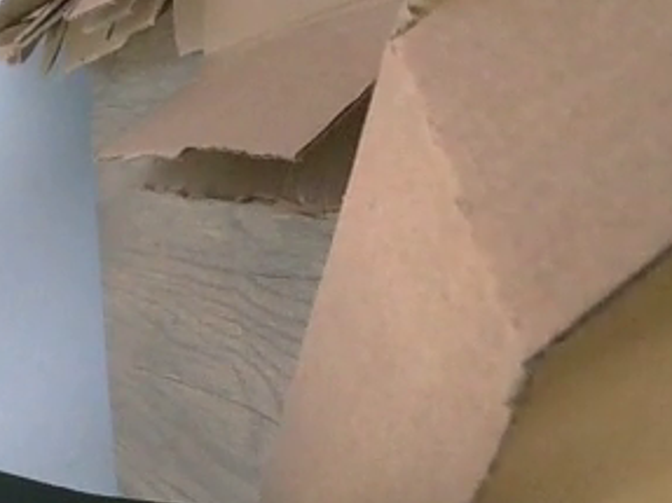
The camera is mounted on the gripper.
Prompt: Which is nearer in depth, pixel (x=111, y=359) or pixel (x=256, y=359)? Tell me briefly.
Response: Checking pixel (x=111, y=359) against pixel (x=256, y=359), the one with less depth is pixel (x=256, y=359).

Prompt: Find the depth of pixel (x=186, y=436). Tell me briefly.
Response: The depth of pixel (x=186, y=436) is 458 mm.

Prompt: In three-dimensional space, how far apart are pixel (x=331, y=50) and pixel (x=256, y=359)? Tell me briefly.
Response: In the real scene, pixel (x=331, y=50) and pixel (x=256, y=359) are separated by 165 mm, point to point.

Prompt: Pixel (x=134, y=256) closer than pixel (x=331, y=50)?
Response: No.

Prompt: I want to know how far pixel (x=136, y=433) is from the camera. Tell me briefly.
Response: Looking through the camera, pixel (x=136, y=433) is about 545 mm away.

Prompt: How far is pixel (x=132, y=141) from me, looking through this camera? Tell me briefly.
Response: Pixel (x=132, y=141) has a depth from the camera of 298 mm.

